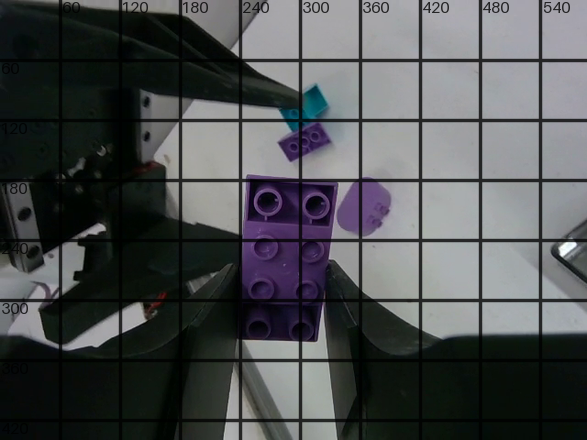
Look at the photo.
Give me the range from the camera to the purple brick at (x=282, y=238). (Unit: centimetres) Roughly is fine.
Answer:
13 cm.
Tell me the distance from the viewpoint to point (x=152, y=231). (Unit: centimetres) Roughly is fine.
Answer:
22 cm.
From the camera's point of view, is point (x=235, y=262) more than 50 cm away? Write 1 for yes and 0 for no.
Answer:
0
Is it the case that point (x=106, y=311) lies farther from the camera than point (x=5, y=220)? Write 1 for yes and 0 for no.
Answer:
1
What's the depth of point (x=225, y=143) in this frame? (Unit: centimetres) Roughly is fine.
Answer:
59 cm.
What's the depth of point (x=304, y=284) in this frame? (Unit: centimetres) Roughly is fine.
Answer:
13 cm.
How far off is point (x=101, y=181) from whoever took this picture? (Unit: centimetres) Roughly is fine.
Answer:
19 cm.
